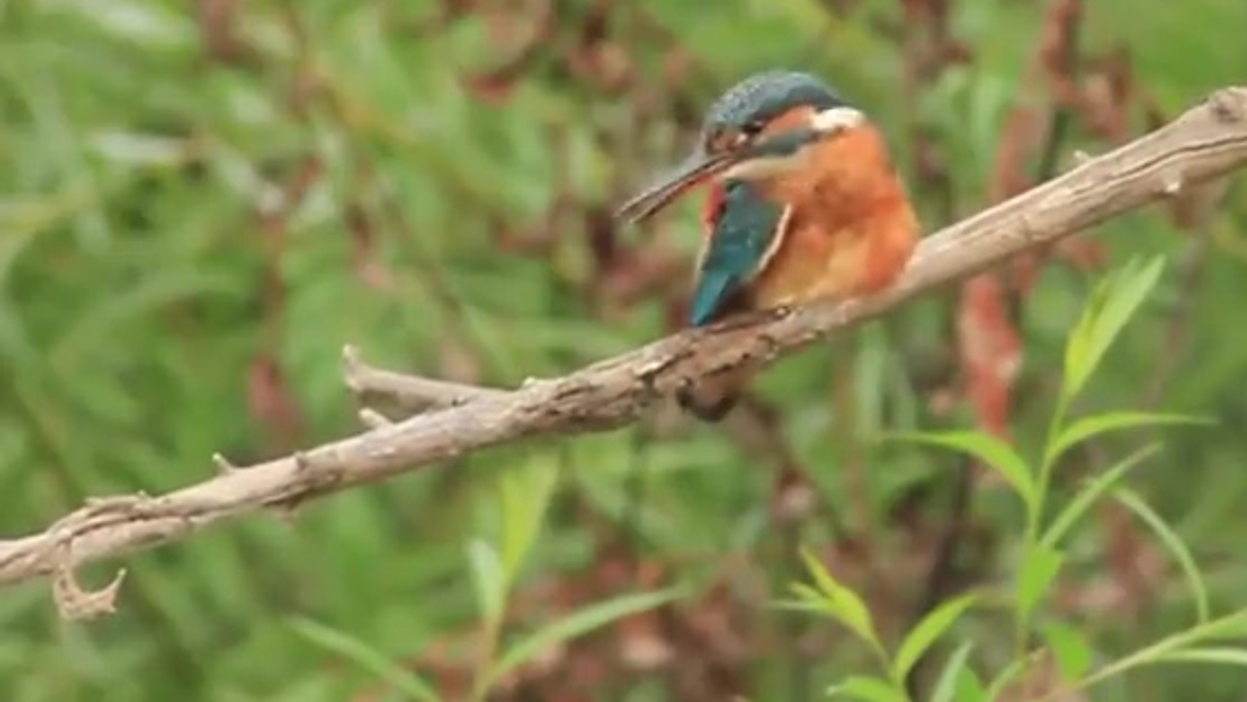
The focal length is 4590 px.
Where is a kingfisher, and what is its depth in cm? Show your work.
Position in the image: (785, 209)
Edges: (700, 419), (830, 88)
Span in the image = √((830 − 700)² + (419 − 88)²) = 356 px
True span ≈ 10.7 cm
Depth = focal length × true span / span in the image = 4590 × 10.7 / 356 = 138.0 cm
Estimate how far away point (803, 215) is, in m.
1.383
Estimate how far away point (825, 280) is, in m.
1.374
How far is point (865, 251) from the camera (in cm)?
136.9
